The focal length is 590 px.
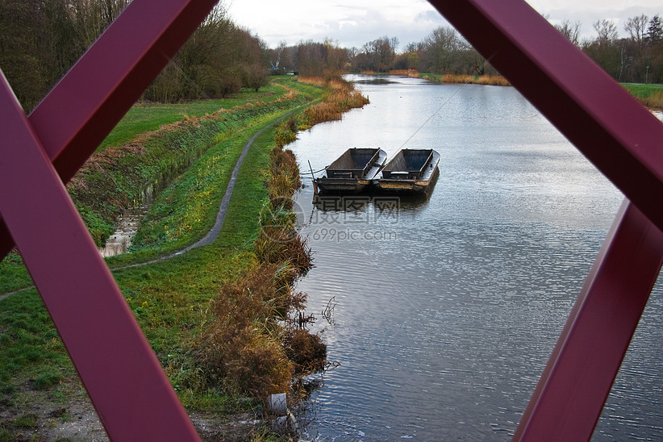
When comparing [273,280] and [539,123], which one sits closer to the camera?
[273,280]

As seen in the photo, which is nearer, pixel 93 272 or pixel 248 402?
pixel 93 272

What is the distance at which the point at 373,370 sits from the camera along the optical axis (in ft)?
25.3

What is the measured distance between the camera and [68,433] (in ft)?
16.2

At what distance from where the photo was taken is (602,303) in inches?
30.0

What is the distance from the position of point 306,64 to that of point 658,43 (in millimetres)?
54584

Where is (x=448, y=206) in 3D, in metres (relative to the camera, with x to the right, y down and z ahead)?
(3.18, -0.38, 15.93)

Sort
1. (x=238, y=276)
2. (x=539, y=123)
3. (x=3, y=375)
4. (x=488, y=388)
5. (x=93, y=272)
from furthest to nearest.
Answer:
(x=539, y=123) → (x=238, y=276) → (x=488, y=388) → (x=3, y=375) → (x=93, y=272)

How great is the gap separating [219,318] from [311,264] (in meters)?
4.24

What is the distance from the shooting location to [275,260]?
11.0m

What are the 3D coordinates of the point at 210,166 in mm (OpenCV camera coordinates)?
(-3774, -1691, 18231)

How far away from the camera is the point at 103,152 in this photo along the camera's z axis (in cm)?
1631

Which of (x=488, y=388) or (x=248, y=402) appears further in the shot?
(x=488, y=388)

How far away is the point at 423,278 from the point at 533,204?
257 inches

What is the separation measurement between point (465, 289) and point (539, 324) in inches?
62.0

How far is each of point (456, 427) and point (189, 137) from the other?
18320 millimetres

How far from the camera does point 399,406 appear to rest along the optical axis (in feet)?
22.7

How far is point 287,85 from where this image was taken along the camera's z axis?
5593 centimetres

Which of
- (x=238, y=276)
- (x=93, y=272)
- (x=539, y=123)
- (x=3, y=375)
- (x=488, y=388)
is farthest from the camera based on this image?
(x=539, y=123)

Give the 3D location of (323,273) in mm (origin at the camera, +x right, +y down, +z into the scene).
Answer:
(-161, 998, 11087)

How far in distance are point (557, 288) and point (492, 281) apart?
3.62 ft

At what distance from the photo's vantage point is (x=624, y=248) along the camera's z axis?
2.57ft

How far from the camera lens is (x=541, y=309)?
9.45 meters
